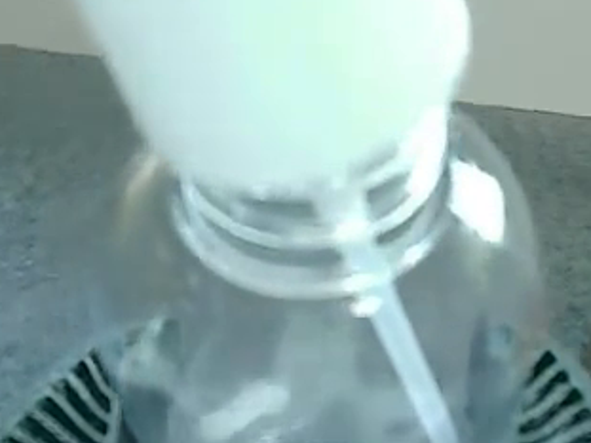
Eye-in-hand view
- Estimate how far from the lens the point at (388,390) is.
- 9.9 cm
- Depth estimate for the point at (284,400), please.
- 10.0 cm
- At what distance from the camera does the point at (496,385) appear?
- 10.3 cm
